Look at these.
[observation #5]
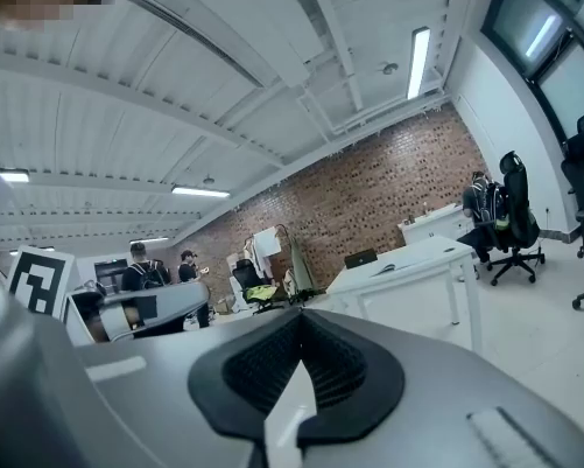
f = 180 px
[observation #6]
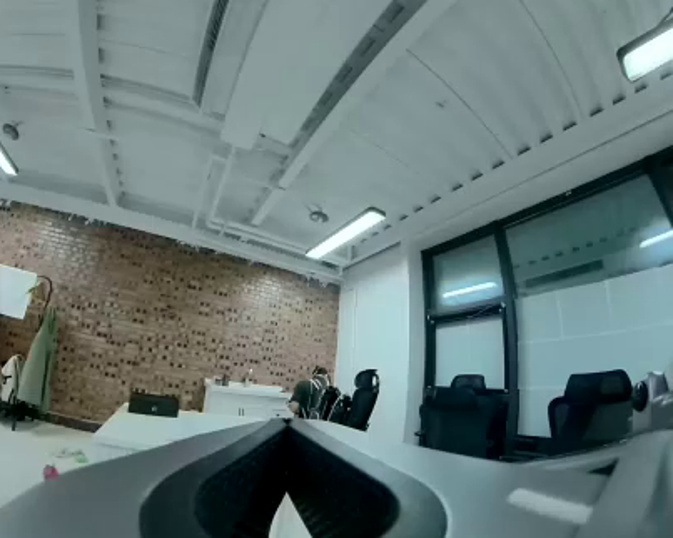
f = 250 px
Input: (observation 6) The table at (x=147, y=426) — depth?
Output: 0.69 meters.
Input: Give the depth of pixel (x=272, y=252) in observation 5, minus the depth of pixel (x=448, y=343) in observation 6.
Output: 0.60 meters.
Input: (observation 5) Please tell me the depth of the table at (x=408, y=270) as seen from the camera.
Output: 0.75 meters.
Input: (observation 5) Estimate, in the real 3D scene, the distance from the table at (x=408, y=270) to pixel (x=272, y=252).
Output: 2.70 meters.
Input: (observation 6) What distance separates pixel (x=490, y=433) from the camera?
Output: 1.84 meters.
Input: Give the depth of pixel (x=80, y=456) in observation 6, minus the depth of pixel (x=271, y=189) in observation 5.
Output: -2.66 meters.
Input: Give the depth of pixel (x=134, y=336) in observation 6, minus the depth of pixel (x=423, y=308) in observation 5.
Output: 0.59 meters.
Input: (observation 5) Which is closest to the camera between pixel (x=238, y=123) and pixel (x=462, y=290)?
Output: Pixel (x=462, y=290).
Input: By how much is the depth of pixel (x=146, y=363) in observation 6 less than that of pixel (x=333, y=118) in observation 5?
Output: 0.48 meters.
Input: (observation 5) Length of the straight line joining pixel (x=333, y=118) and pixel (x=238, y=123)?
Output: 1.59 meters.
